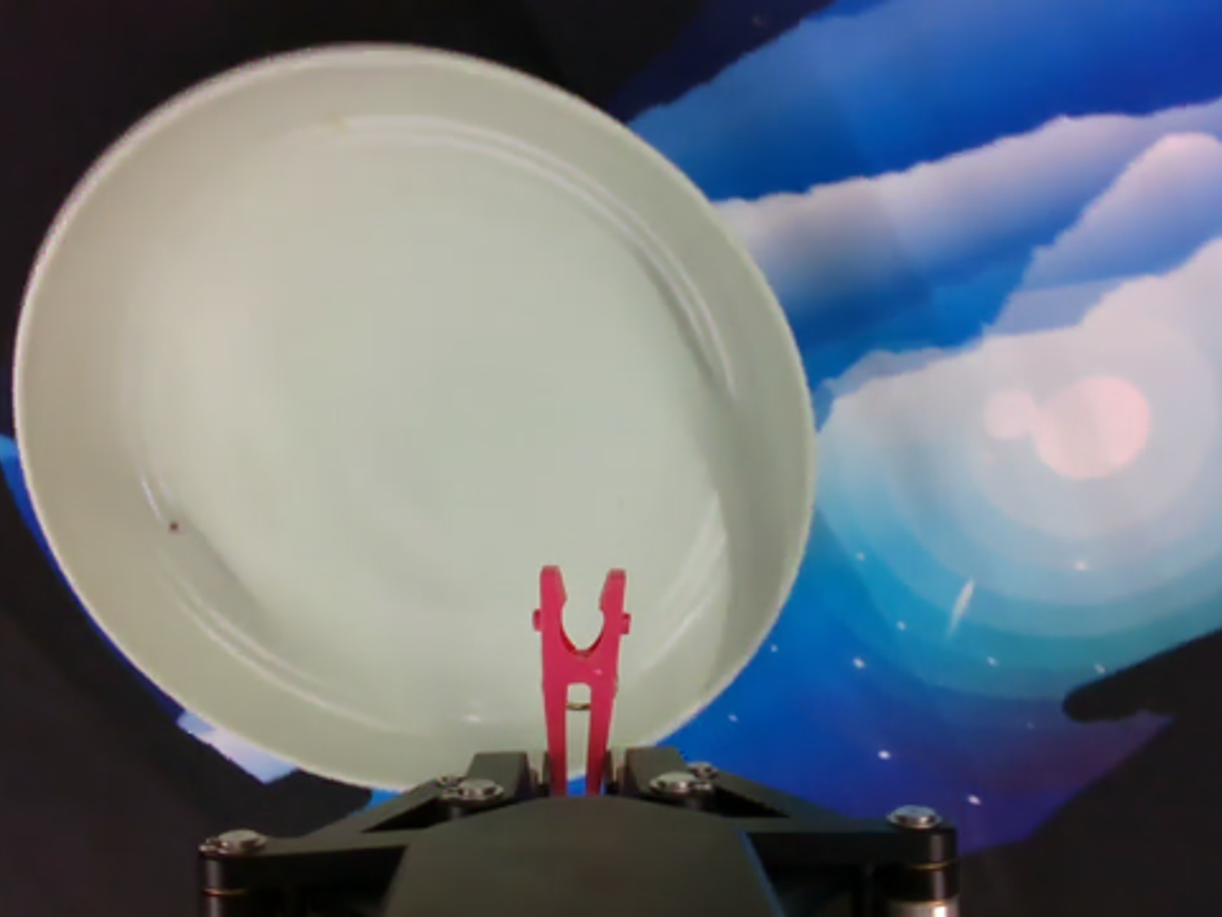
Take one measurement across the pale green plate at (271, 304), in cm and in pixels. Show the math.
True span ≈ 19.6 cm
Edge pixels: (27, 478), (792, 341)
Span in pixels = √((792 − 27)² + (478 − 341)²) = 777 px
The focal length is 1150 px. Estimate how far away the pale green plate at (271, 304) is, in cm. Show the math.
Distance = focal length × true span ÷ span in pixels = 1150 × 19.6 ÷ 777 = 29.0 cm
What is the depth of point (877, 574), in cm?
32.5
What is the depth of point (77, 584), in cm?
31.0
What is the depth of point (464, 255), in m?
0.29
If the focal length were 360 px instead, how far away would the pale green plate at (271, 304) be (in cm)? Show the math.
Distance = focal length × true span ÷ span in pixels = 360 × 19.6 ÷ 777 = 9.1 cm
